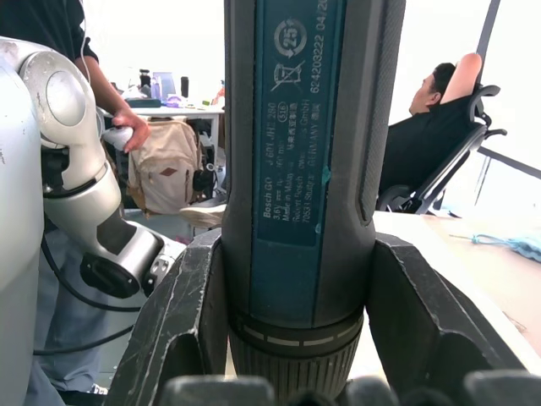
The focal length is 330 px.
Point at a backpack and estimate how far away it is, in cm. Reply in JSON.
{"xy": [162, 168], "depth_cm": 124.7}
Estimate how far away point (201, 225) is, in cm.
124.1
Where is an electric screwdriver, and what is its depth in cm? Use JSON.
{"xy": [310, 71], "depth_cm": 6.0}
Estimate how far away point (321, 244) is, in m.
0.071
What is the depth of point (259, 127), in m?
0.065
